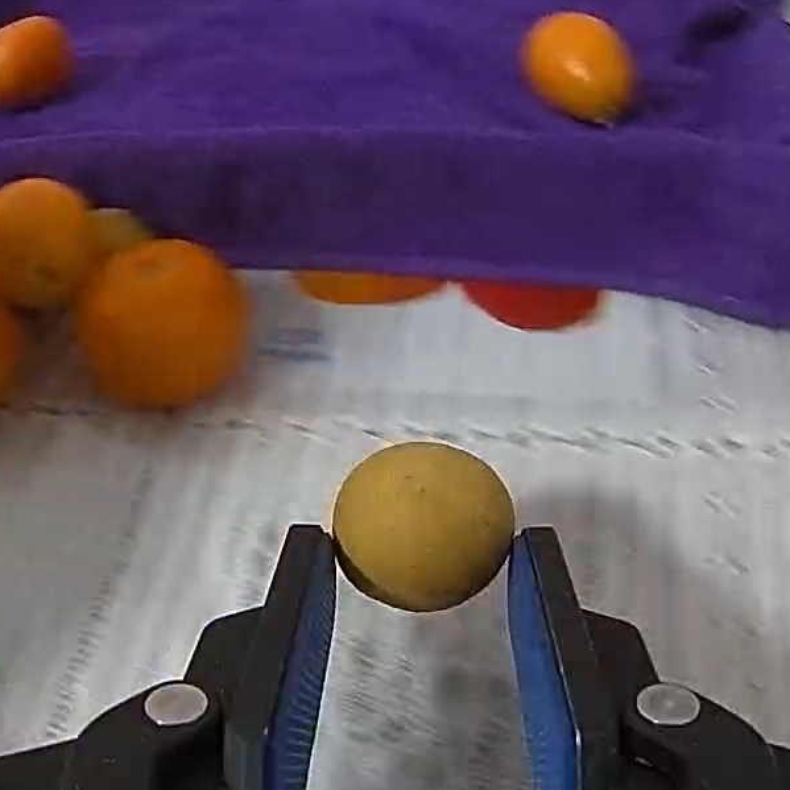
### How much is the width of the tangerine located at (166, 313), in cm? Number only.
3.9

### Determine the distance from the purple cloth located at (290, 87) to the tangerine located at (166, 313). In cm, please. Number only.
13.5

### Camera-wise, the purple cloth or the tangerine located at (166, 313), which is closer?
tangerine

